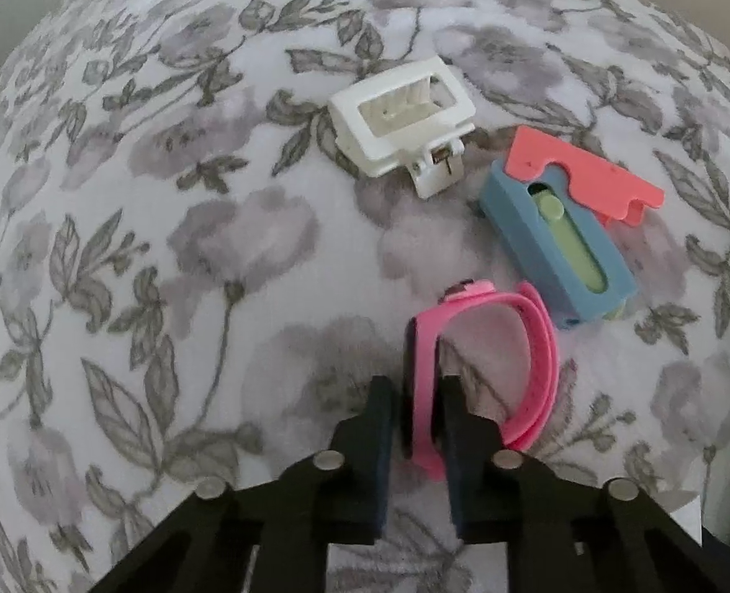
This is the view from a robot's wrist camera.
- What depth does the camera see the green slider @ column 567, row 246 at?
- 120 mm
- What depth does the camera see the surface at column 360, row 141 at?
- 130 mm
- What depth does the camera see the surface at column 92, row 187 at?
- 169 mm
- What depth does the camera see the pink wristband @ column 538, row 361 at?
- 119 mm
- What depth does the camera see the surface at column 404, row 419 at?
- 111 mm
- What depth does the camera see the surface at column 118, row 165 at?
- 171 mm
